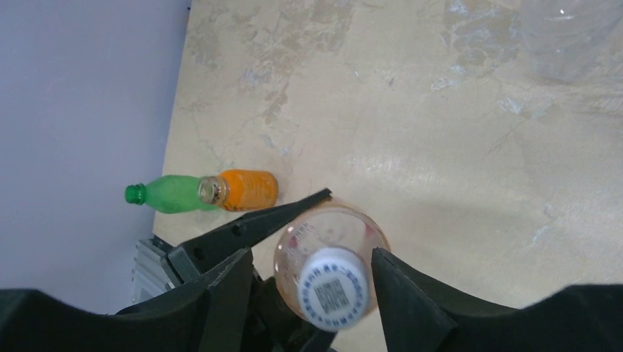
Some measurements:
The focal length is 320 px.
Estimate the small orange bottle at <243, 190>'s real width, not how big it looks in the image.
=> About 5.8 centimeters.
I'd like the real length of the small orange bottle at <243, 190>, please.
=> About 11.9 centimeters.
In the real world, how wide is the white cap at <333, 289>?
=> About 2.8 centimeters.
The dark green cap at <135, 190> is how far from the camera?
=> About 45.3 centimeters.
